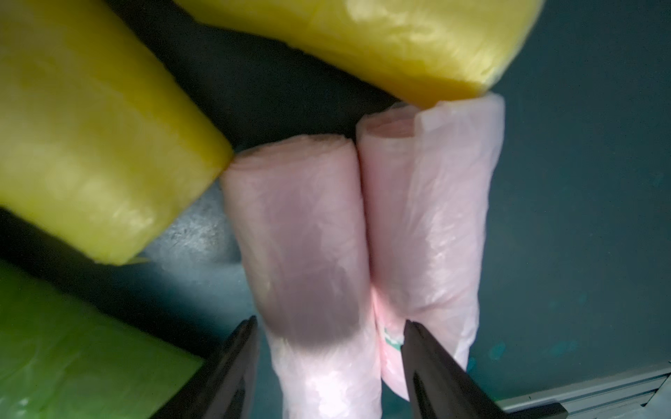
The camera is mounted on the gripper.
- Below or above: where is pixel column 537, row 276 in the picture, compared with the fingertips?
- Above
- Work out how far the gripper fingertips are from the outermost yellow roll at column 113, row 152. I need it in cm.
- About 9.1 centimeters
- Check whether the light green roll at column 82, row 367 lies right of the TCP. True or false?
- False
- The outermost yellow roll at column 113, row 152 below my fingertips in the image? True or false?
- False
